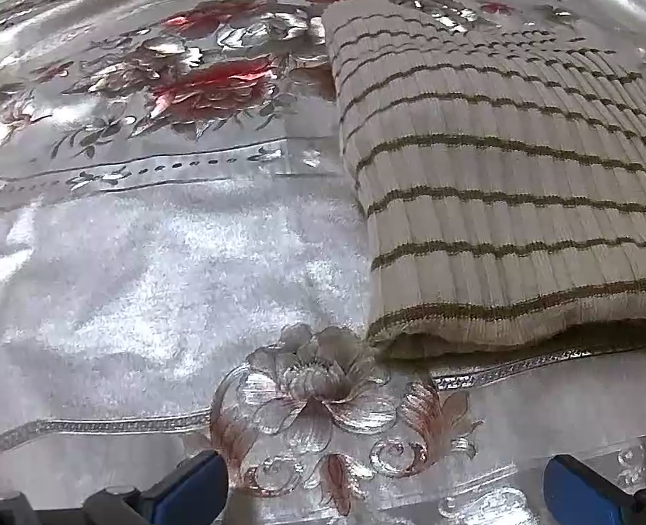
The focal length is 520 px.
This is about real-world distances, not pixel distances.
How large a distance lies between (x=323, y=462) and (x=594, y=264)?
125 millimetres

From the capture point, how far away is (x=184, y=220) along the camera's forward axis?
0.257 meters

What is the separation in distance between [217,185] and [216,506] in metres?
0.181

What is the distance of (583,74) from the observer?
259 millimetres

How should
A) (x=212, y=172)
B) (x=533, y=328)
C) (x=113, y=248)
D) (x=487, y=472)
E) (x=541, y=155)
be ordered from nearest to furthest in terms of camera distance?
(x=487, y=472)
(x=533, y=328)
(x=541, y=155)
(x=113, y=248)
(x=212, y=172)

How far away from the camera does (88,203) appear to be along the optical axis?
0.276m

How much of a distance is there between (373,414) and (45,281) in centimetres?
17.7

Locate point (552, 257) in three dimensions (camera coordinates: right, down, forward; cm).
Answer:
(8.8, -0.4, 19.0)

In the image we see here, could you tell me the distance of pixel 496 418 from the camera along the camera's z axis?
17.2cm

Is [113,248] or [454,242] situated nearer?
[454,242]

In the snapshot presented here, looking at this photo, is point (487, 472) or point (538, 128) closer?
point (487, 472)

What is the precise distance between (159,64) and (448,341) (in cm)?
33.3

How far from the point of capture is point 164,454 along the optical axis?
17.1 cm

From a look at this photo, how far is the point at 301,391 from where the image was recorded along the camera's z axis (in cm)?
18.7

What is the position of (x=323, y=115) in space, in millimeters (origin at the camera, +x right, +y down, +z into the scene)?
(-1, -90, 312)

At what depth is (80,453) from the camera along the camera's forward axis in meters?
0.173

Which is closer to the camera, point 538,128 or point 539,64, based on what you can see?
point 538,128

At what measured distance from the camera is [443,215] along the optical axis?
0.200 m

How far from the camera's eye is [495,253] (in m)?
0.195

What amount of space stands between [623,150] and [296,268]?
0.551 ft

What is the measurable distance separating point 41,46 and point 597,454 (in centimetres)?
60.0

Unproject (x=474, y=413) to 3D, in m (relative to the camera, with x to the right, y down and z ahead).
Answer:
(0.054, 0.053, 0.175)

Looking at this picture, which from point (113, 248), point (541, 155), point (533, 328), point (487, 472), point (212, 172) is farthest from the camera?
point (212, 172)
